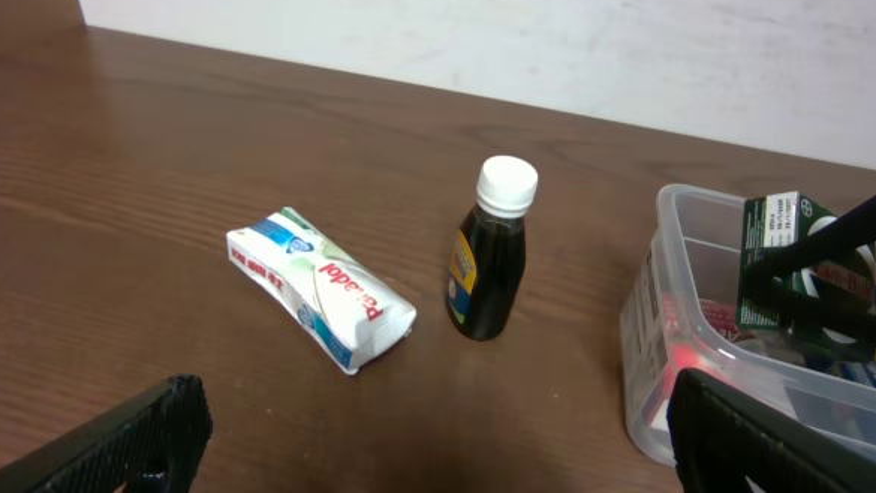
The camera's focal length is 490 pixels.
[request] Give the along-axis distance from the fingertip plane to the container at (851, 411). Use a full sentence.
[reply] The along-axis distance from the fingertips to the container at (851, 411) works out to 6.3 cm.
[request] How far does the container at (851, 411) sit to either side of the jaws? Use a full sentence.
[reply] I need to move sideways to line up with the container at (851, 411), and the move is 16.2 cm right.
